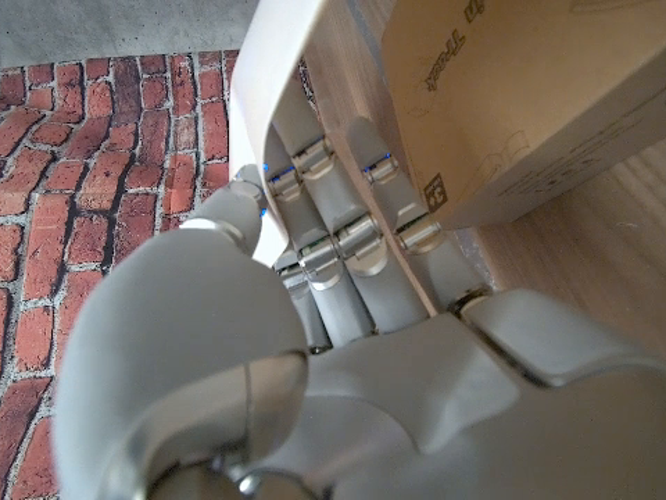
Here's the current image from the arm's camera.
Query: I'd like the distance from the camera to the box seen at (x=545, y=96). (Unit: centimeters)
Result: 11.9
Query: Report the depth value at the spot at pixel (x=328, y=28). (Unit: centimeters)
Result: 59.8
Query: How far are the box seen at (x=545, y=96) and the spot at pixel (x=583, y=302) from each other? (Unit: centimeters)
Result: 11.7
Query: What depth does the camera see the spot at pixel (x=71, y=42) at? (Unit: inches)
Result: 31.5
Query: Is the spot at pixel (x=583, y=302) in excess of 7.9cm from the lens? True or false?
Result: True
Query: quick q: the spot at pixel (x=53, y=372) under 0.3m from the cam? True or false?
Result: False
